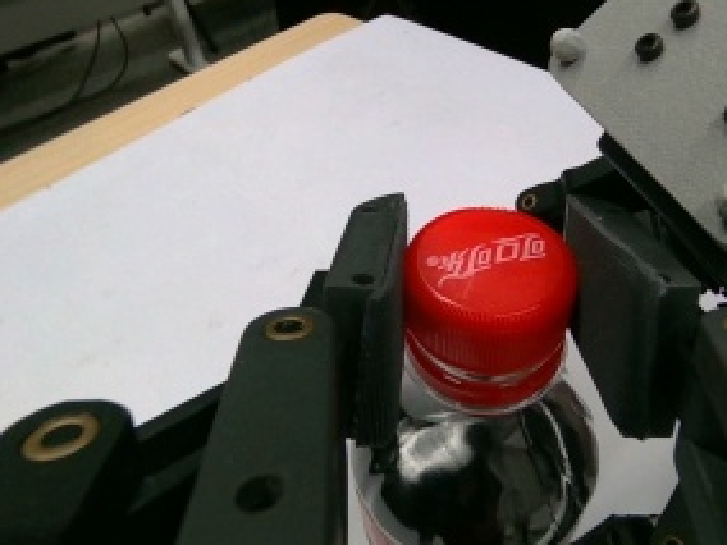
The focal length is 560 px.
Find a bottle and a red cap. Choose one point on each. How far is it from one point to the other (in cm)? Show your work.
Bottle: pixel (482, 474), depth ≈ 11.9 cm
Red cap: pixel (490, 264), depth ≈ 9.5 cm
Difference across the image ≈ 4.6 cm
Depth difference = 11.9 − 9.5 = 2.4 cm
Straight-line distance = √(difference across the image² + depth difference²) = √(4.6² + 2.4²) = 5.2 cm
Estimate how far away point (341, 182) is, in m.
0.438
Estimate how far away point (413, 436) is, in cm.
11.3
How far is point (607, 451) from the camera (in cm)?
29.1
